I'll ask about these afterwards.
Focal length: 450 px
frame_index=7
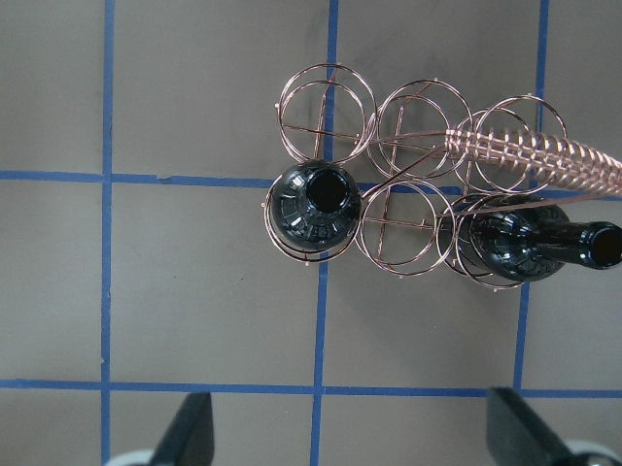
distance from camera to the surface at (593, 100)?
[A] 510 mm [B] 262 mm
A
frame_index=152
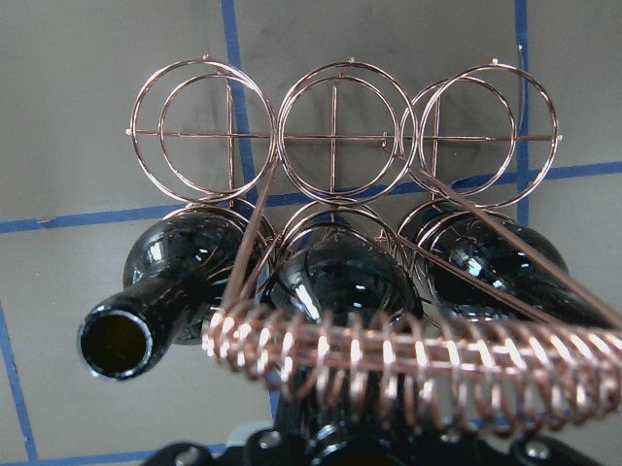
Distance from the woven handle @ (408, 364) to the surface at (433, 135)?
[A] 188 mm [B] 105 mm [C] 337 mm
C
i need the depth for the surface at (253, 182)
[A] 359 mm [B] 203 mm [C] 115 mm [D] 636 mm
A
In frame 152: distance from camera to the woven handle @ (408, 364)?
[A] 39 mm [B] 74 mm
B
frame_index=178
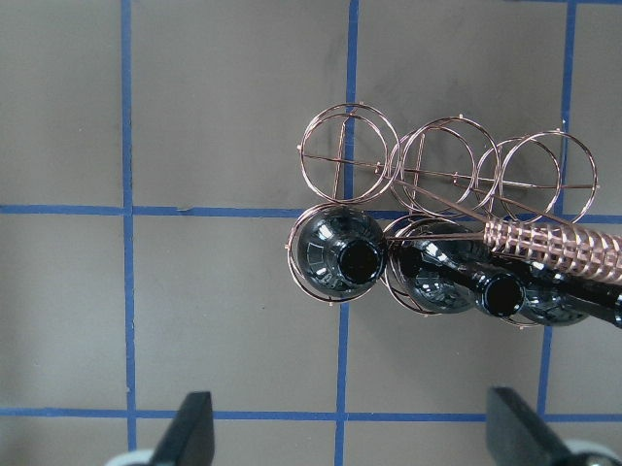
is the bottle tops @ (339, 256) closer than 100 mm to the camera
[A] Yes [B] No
B
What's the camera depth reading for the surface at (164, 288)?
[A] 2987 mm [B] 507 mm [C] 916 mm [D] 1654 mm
B
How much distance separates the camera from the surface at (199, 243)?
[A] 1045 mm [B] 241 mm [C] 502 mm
C
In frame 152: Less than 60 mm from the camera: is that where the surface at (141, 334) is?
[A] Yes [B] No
B
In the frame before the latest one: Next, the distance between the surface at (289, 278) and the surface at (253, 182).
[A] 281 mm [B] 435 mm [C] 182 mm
C
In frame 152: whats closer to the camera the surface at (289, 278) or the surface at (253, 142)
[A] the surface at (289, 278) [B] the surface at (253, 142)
A
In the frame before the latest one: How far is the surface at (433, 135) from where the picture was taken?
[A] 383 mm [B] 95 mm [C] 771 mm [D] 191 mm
A
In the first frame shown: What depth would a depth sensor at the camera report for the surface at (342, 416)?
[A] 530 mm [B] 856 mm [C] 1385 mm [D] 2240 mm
A
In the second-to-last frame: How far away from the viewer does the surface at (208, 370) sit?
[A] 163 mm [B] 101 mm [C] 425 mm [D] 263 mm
C
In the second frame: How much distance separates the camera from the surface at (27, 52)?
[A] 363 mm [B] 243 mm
A
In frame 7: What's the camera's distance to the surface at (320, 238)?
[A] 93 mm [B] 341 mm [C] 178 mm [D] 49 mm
B
